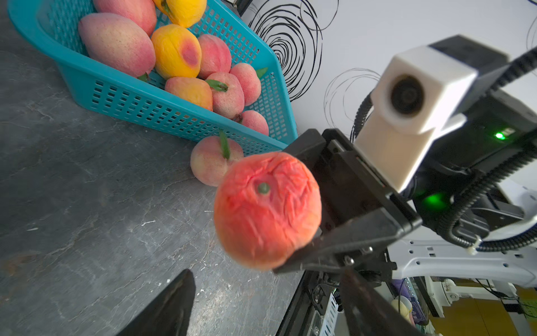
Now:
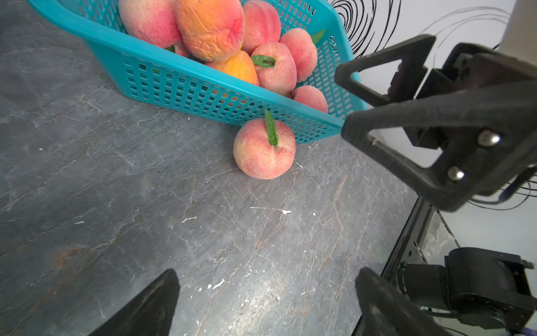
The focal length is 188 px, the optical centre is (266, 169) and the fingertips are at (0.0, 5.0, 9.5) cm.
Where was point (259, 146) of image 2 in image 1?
[215, 159]
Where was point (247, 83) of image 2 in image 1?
[205, 109]
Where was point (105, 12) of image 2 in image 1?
[68, 31]
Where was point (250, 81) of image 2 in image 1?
[206, 104]
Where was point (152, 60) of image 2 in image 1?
[125, 86]
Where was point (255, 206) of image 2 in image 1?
[208, 210]
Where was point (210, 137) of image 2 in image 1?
[167, 149]
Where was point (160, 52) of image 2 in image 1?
[135, 81]
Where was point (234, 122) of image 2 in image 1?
[191, 137]
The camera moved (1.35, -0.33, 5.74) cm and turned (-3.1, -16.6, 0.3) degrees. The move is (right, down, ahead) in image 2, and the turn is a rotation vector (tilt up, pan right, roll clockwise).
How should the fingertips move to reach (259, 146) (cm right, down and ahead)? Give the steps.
In image 1: (215, 159)
Lens distortion: small, but non-square pixels can throw off triangulation
Estimated depth ~ 21.3 cm
Right of the camera ~ -0.8 cm
Down from the camera ~ -2.4 cm
Offset = (right, down, depth) - fingertips = (-0.8, -2.4, 21.3) - (0.0, 5.0, 9.5) = (-0.8, -7.4, 11.8) cm
Would closing now pinch that exact spot? no
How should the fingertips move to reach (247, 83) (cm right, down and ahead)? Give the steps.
In image 1: (205, 109)
Lens distortion: small
Corrected for the turn = (205, 109) rotated by (3.1, 16.6, -0.3) degrees = (261, 101)
Disparity in y = 101 - 83 = 18 px
Pixels from centre = 101 - 169 = -68 px
Depth = (focal length * move down - pixels from centre * move ahead) / disparity = (188 * (-0.33) - (-68) * 5.74) / 18 = (-62.04 - (-390.32)) / 18 = 328.28 / 18 = 18.2 cm
Right of the camera ~ -1.9 cm
Down from the camera ~ -7.8 cm
Offset = (right, down, depth) - fingertips = (-1.9, -7.8, 18.2) - (0.0, 5.0, 9.5) = (-1.9, -12.8, 8.7) cm
Would closing now pinch that exact spot? no
